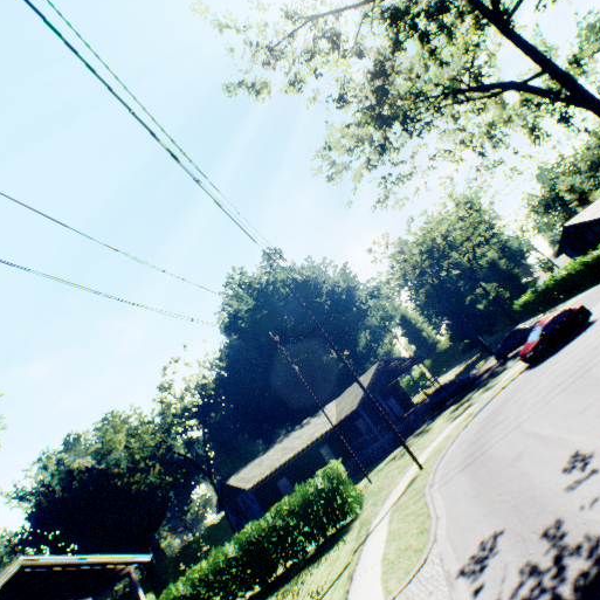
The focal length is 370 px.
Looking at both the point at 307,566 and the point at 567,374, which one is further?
the point at 307,566

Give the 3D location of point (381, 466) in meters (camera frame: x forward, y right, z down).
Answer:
(28.13, 6.13, 12.26)

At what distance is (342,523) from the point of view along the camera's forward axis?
20.4m

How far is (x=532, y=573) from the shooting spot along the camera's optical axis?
6.66 m

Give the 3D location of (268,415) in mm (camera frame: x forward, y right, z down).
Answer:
(49968, -4024, 15054)

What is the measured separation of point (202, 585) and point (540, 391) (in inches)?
756

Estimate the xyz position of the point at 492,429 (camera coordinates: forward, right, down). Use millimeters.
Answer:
(16310, 8465, 5648)

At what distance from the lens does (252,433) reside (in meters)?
52.3

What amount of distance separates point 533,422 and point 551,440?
8.47 ft

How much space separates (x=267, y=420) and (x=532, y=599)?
1696 inches

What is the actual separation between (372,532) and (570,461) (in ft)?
28.2

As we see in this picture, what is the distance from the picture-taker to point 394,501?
660 inches

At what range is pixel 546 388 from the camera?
52.8 ft

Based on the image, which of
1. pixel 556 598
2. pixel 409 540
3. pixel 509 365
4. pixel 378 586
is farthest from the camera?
pixel 509 365

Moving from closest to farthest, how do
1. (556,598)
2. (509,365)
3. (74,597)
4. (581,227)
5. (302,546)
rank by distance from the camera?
(556,598)
(74,597)
(302,546)
(509,365)
(581,227)

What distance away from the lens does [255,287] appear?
5424 centimetres

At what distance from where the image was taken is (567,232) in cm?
4263

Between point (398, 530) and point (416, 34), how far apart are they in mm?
18880

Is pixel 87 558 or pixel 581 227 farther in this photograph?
pixel 581 227

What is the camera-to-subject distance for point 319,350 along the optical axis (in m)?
53.2

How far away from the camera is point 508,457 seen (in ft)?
40.3

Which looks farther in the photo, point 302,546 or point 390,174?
point 302,546

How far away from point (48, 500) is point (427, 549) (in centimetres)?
6365
